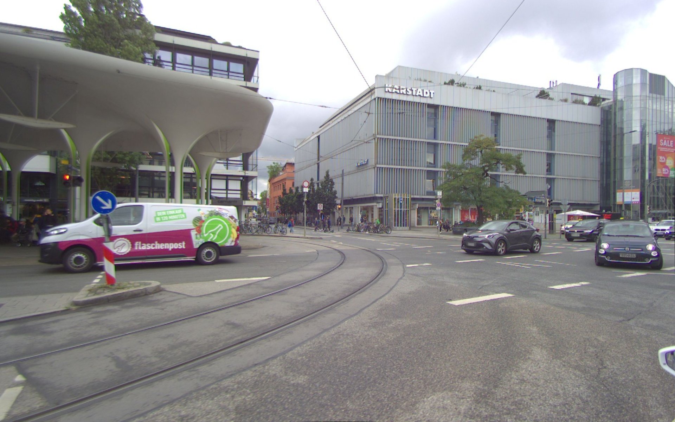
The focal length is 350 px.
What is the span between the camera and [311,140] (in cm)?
7484

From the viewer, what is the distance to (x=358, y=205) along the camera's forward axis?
181ft

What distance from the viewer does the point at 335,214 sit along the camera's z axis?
6395 centimetres

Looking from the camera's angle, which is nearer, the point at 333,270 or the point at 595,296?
the point at 595,296

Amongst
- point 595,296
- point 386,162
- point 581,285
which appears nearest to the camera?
point 595,296

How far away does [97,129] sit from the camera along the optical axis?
716 inches

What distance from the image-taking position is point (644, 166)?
56.9 metres

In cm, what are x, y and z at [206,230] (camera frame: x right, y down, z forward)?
(-420, 52, 1084)

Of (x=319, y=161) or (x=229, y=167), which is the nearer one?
(x=229, y=167)

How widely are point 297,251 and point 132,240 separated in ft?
21.0

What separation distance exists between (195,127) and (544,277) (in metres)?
15.7

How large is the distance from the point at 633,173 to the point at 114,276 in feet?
241

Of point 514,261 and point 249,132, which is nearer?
point 514,261

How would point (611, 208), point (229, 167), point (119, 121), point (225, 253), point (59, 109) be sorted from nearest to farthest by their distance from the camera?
point (225, 253)
point (59, 109)
point (119, 121)
point (229, 167)
point (611, 208)

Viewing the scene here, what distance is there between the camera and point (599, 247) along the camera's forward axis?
11.4m

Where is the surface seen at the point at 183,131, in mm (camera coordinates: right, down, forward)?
(-7545, -3777, 16659)

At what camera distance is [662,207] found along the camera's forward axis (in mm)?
55201

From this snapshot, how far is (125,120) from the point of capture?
18691 mm

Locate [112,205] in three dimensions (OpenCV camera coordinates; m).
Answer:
(-4.23, -0.13, 6.44)

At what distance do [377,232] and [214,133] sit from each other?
17.3 m

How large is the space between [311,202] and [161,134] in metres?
43.0

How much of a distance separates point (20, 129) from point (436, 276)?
27.3 m

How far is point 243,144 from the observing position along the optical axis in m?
24.4
